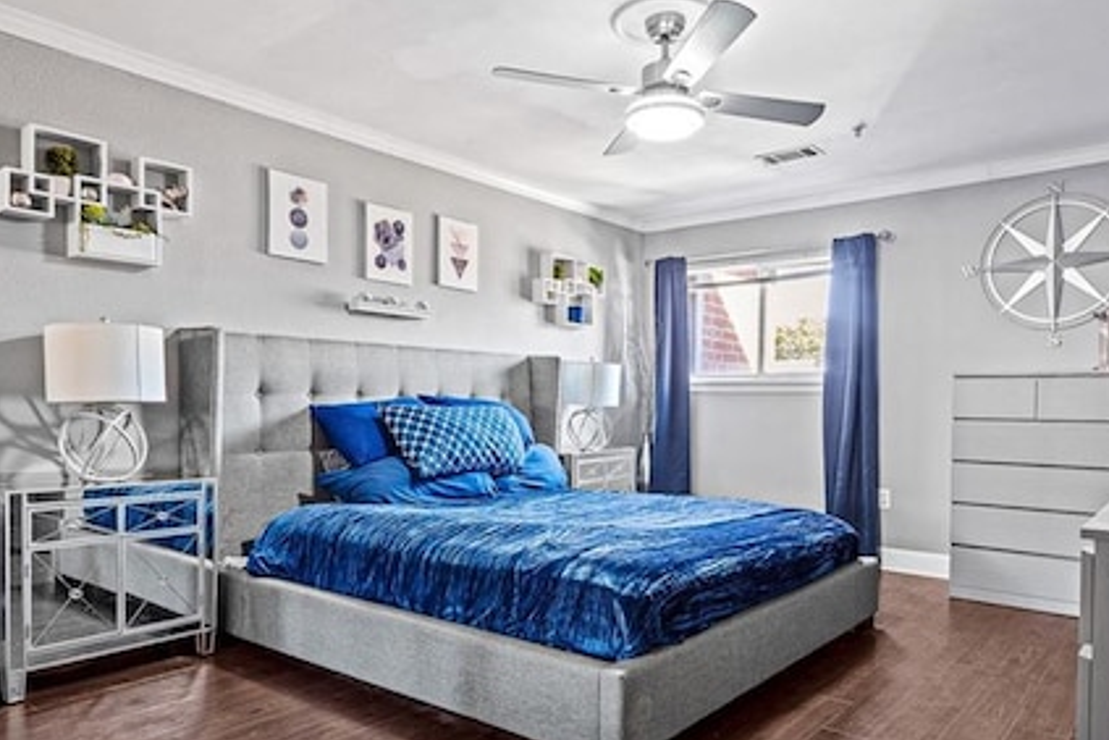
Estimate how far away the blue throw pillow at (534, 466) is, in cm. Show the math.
Opposite edges: (494, 479), (568, 478)
Real span ≈ 38.5 cm
Span in the image = √((568 - 494)² + (479 - 478)²) = 74 px
Focal length ≈ 800 px
Distance from the camera = focal length · real span / span in the image = 800 · 38.5 / 74 = 416.2 cm
